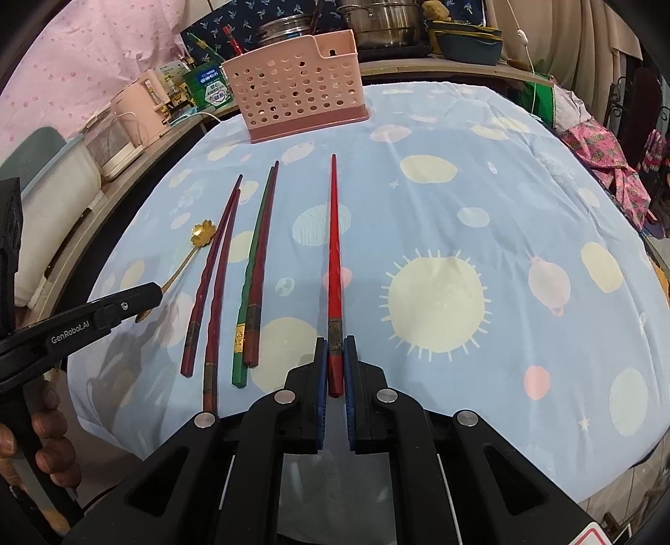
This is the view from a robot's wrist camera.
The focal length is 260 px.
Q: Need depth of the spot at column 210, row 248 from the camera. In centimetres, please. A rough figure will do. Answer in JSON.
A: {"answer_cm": 21}
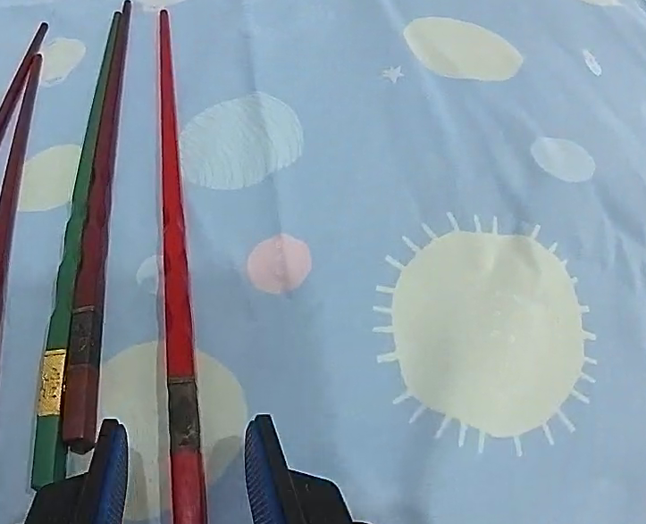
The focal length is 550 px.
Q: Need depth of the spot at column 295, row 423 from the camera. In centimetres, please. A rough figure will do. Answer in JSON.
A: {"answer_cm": 13}
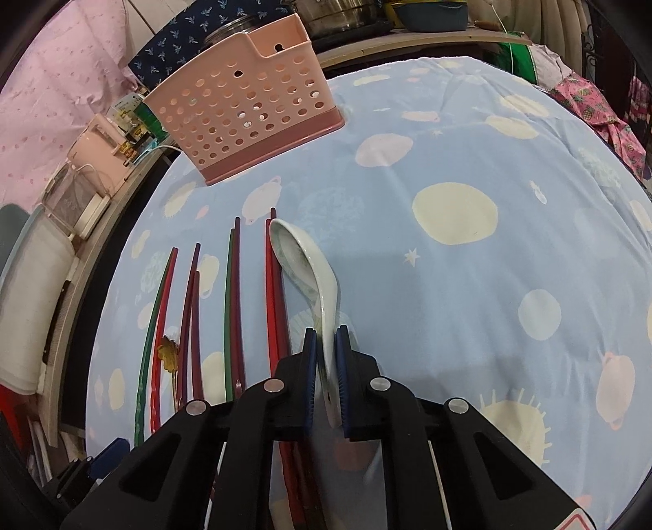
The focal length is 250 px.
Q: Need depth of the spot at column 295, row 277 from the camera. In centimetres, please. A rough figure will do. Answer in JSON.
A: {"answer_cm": 15}
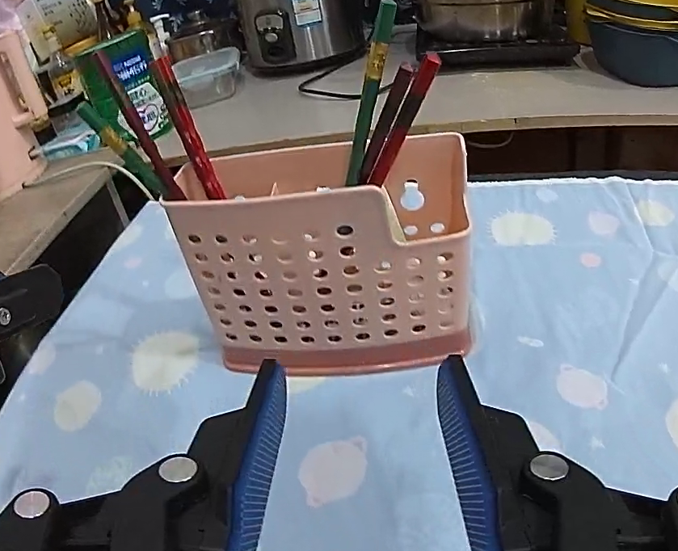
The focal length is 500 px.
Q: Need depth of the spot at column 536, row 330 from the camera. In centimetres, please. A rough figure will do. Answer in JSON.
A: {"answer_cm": 34}
